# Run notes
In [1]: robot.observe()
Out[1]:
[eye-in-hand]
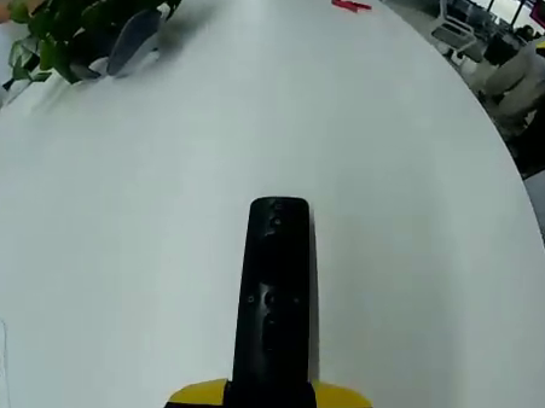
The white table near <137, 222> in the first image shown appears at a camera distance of 175 millimetres.
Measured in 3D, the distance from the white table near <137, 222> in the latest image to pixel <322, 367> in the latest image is 165 millimetres.
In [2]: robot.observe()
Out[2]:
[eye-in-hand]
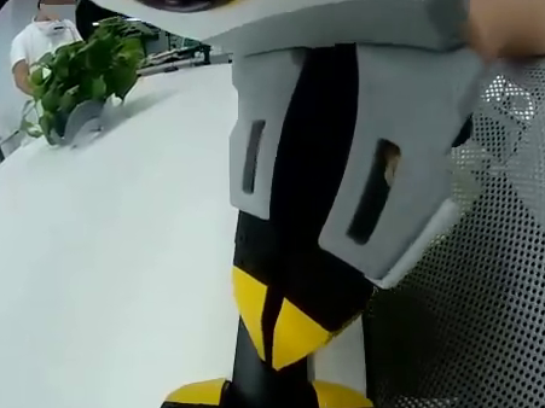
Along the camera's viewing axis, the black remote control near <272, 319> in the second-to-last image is 113 millimetres out.
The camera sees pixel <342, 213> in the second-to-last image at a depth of 176 millimetres.
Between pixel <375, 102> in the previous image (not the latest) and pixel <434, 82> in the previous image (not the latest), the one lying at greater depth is pixel <434, 82> in the previous image (not the latest).
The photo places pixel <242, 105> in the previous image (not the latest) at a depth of 235 millimetres.
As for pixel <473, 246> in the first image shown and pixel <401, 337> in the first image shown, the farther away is pixel <473, 246> in the first image shown.
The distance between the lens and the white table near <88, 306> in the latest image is 141 millimetres.
